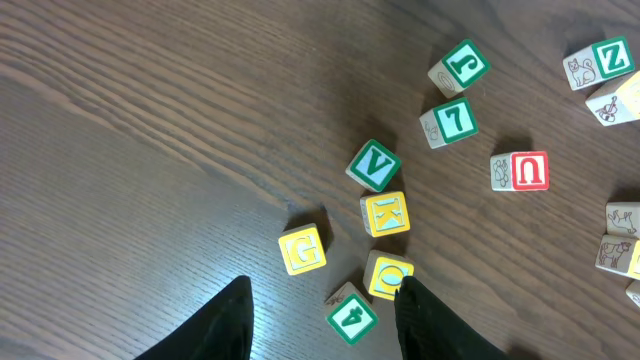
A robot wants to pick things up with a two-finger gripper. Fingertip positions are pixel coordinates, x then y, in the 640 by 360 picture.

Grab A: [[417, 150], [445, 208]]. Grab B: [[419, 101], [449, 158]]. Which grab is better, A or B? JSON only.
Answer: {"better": "B", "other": "slips"}

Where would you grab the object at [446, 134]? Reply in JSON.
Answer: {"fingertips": [[402, 147], [481, 103]]}

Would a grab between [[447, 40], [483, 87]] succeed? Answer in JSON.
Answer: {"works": true}

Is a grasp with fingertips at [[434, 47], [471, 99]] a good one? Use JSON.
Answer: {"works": true}

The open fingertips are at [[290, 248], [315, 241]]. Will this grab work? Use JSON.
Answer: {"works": false, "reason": "too_narrow"}

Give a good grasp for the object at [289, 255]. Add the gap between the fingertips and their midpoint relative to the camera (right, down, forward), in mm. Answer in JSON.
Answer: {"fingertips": [[272, 254], [332, 235]], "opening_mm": 51, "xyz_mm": [-16, 53, 265]}

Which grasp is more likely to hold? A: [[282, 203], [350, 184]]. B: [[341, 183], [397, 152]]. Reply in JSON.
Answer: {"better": "B", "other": "finger_hits_object"}

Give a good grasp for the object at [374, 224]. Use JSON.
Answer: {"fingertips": [[344, 198], [406, 176]]}

